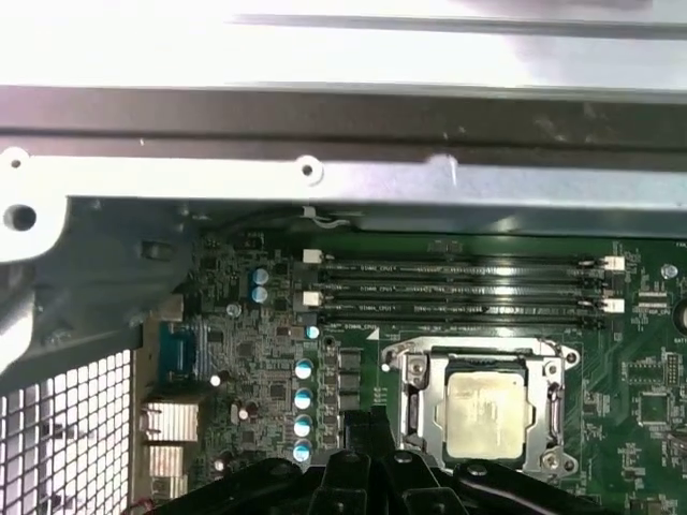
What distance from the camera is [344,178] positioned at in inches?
2.85

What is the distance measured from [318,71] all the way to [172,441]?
0.691 feet

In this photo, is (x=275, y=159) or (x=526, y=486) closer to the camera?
(x=275, y=159)

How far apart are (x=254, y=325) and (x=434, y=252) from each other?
99mm

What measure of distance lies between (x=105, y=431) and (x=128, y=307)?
0.060 meters

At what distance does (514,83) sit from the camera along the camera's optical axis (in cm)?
25.0

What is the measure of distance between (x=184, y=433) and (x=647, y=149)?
7.69 inches

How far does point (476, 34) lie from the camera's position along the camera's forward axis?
249mm

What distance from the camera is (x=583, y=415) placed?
0.220 metres

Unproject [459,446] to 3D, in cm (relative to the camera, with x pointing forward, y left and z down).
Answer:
(21.1, -5.9, 9.2)

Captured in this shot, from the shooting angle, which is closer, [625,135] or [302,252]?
[625,135]

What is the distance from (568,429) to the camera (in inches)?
8.67

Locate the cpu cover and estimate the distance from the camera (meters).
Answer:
(471, 350), 0.217 meters

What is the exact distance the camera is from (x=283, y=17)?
0.246 meters

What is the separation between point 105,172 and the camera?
7.2cm

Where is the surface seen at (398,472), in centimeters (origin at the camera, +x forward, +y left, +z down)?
(10.4, -1.4, 5.2)

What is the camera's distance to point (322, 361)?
21.9 centimetres

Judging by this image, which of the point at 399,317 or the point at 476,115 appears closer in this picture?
the point at 476,115
